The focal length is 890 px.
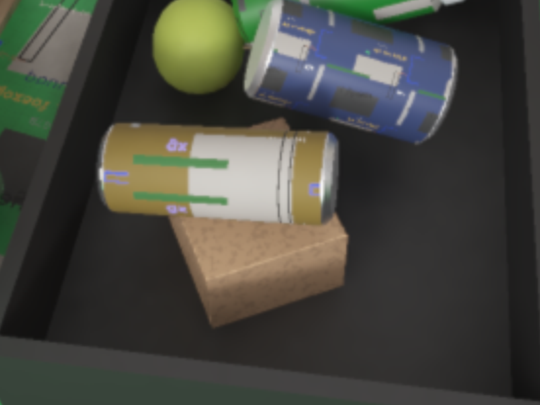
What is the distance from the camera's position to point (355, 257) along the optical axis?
1.881 feet

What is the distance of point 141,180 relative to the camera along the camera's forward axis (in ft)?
1.632

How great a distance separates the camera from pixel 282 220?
0.501 meters

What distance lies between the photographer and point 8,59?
0.697 metres

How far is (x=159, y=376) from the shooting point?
0.444m

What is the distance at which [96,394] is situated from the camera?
1.551 ft

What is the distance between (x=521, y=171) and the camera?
21.72 inches

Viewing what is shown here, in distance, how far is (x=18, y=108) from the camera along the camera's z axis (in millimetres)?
664

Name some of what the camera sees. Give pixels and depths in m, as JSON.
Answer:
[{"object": "can", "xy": [351, 71], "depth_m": 0.549}]
